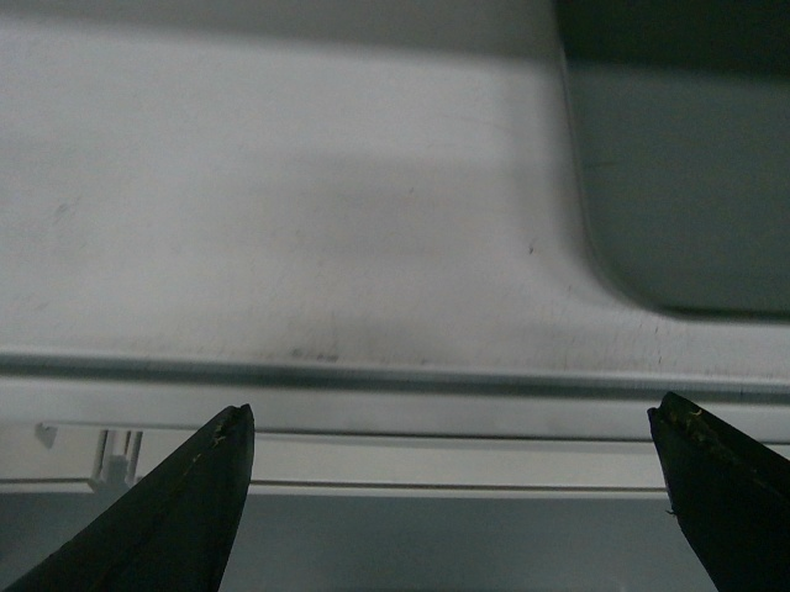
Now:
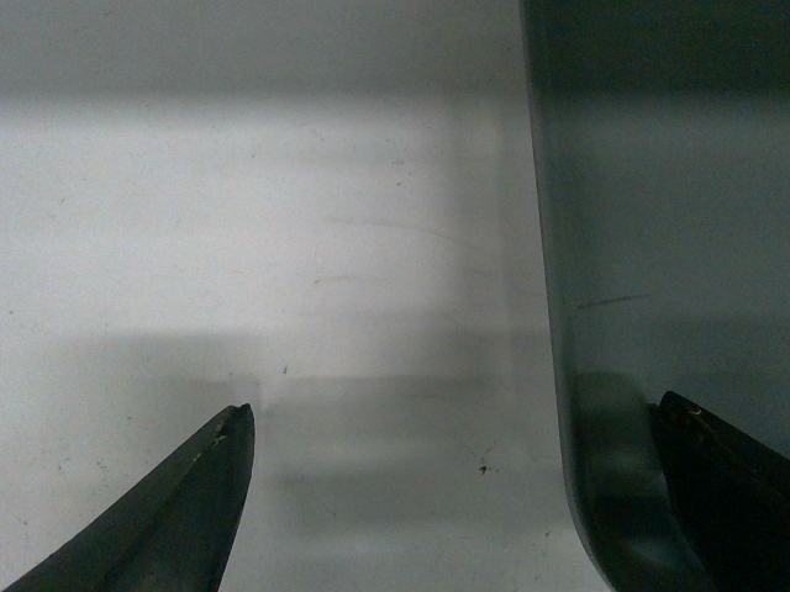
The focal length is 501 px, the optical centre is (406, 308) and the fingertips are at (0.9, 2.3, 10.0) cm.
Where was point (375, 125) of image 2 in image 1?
[461, 69]
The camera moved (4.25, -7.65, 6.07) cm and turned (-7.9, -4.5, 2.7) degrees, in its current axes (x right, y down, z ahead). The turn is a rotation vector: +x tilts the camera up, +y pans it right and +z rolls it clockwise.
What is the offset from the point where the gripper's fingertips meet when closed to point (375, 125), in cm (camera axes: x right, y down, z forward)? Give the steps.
Match in image 1: (461, 69)
Lens distortion: small
Without the rotation = (461, 69) rotated by (7.9, 4.5, -2.7) degrees = (493, -29)
Parallax in y = -29 − 125 = -154 px
Pixels from centre = -29 − 308 = -337 px
Depth = (focal length × move down − pixels from centre × move ahead) ÷ parallax = (501 × (-7.65) − (-337) × 6.07) ÷ (-154) = (-3832.65 − (-2045.59)) ÷ (-154) = -1787.06 ÷ (-154) = 11.6 cm
Right of the camera = (x − centre x) × depth ÷ focal length = (375 − 406) × 11.6 ÷ 501 = -0.7 cm
Down from the camera = (y − centre y) × depth ÷ focal length = (125 − 308) × 11.6 ÷ 501 = -4.2 cm
From the fingertips = (right, down, depth) − fingertips = (-0.7, -4.2, 11.6) − (0.9, 2.3, 10.0) = (-1.6, -6.5, 1.6) cm
Would closing now pinch that exact spot? no
